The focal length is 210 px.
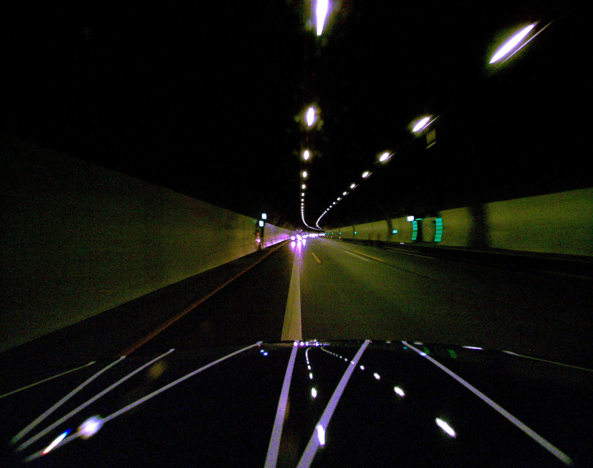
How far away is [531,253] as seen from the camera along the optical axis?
409 inches

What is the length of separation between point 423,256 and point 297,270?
725cm

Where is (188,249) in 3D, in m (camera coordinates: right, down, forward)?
(-4.19, 0.52, 7.97)

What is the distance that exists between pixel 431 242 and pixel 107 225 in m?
22.5

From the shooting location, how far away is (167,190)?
20.8ft

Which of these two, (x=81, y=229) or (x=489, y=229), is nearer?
(x=81, y=229)

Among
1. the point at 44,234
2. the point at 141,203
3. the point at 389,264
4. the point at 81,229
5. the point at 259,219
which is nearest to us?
the point at 44,234

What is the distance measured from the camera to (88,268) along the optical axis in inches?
164

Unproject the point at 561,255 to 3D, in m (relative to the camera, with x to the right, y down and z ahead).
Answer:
(11.73, 0.85, 9.25)

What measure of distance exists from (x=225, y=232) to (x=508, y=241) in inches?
668

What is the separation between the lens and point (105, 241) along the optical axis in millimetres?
4597

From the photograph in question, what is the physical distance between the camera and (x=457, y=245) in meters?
15.7

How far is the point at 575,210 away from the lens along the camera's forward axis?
9493 mm

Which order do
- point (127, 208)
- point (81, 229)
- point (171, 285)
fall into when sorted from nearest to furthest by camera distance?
1. point (81, 229)
2. point (127, 208)
3. point (171, 285)

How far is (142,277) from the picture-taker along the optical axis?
18.1ft

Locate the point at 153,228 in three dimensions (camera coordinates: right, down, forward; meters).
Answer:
(-4.24, -0.22, 6.12)

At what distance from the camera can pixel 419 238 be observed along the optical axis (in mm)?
22106

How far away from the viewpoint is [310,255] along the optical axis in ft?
49.2

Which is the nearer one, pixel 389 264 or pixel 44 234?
pixel 44 234

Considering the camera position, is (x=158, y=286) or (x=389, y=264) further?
(x=389, y=264)

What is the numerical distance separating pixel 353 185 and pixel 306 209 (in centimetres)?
2930

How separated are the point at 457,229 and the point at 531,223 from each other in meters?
5.33

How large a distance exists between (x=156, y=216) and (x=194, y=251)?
98.9 inches
